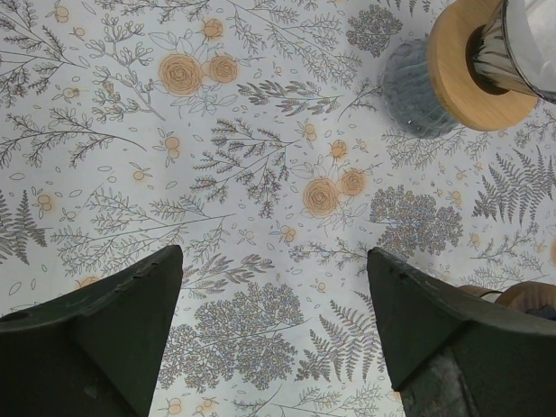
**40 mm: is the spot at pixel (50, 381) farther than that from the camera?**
yes

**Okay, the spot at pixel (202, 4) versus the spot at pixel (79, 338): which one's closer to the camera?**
the spot at pixel (79, 338)

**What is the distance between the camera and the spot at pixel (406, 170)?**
approx. 402 mm

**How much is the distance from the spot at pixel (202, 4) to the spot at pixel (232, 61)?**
approx. 60 mm

